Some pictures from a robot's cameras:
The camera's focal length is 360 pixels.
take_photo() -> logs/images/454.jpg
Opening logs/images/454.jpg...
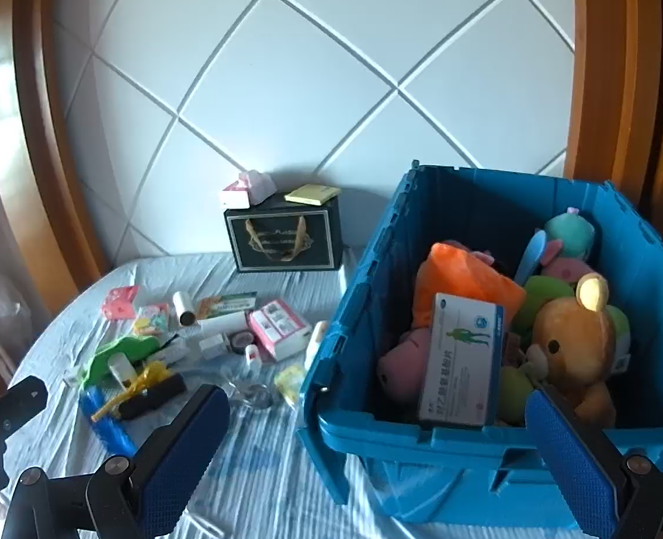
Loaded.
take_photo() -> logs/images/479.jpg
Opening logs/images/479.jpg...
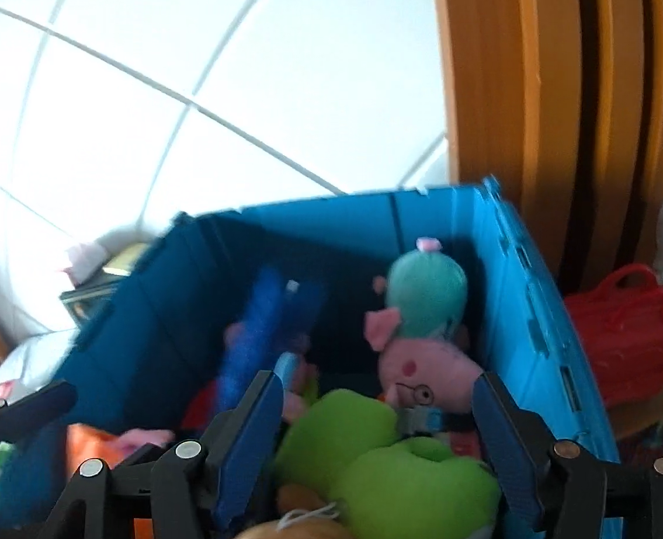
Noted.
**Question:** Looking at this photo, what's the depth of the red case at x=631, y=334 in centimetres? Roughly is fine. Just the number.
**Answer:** 44

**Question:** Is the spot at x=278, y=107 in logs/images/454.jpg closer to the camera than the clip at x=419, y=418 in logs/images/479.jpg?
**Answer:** no

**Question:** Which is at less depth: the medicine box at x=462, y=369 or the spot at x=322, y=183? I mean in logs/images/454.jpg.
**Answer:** medicine box at x=462, y=369

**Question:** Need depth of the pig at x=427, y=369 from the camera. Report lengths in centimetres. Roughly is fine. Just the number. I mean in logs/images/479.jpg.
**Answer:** 33

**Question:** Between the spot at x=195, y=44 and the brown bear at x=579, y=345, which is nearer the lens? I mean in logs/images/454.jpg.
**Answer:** brown bear at x=579, y=345

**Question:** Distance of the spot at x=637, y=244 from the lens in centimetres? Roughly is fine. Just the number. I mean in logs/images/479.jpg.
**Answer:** 54

